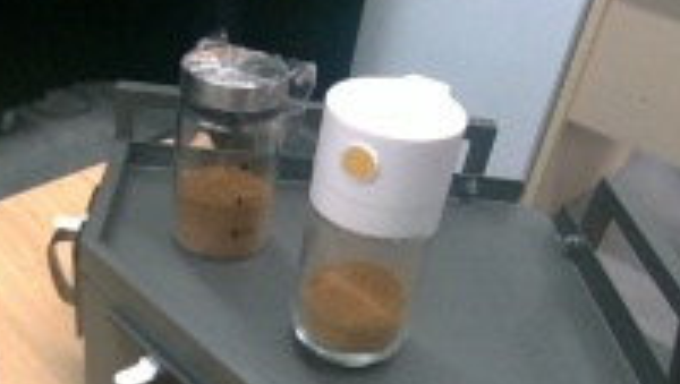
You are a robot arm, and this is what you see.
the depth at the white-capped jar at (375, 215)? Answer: 33.9 cm
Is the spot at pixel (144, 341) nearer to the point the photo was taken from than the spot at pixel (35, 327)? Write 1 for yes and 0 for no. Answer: 1
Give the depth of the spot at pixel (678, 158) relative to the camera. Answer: 160.9 cm
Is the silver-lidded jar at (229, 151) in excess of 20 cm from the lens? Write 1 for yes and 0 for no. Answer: 1
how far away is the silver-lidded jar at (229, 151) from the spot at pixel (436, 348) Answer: 15.8 cm
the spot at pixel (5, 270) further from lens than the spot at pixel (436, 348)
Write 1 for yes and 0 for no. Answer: 1
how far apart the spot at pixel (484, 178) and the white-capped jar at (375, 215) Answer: 23.2 cm
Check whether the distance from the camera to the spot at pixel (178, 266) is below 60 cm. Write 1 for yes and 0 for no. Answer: 1
